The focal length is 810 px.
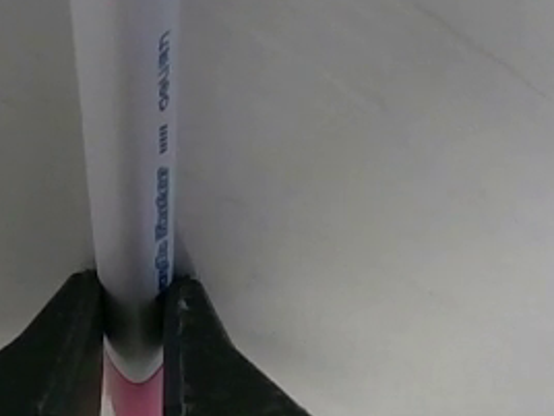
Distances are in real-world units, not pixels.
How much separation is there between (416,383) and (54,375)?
10.0cm

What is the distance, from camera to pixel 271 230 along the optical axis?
141mm

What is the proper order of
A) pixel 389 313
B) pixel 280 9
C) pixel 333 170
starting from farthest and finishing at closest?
1. pixel 389 313
2. pixel 333 170
3. pixel 280 9

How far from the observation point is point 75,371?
9.7 cm

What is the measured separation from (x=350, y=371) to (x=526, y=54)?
81mm

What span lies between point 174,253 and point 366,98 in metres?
0.046

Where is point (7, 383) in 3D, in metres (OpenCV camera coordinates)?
(-0.031, 0.020, 0.089)

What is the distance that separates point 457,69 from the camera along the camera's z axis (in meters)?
0.118

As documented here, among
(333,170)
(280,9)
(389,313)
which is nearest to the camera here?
(280,9)

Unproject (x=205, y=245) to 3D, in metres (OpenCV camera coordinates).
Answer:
(-0.013, 0.007, 0.144)

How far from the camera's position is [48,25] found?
11.0 cm

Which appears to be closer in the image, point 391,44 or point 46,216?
point 391,44

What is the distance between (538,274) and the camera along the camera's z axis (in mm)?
150

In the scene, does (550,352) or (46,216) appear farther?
(550,352)

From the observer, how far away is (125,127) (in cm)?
11.0

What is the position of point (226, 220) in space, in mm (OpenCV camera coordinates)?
(-9, 2, 139)

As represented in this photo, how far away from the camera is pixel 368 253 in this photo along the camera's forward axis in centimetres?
14.6

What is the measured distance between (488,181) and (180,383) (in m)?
0.065

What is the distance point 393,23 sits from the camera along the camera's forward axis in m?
0.112

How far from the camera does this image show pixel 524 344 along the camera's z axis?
16.6 centimetres

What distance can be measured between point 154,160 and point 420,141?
1.61 inches

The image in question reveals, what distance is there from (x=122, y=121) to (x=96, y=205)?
2.2 centimetres

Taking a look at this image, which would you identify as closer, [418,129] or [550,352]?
[418,129]
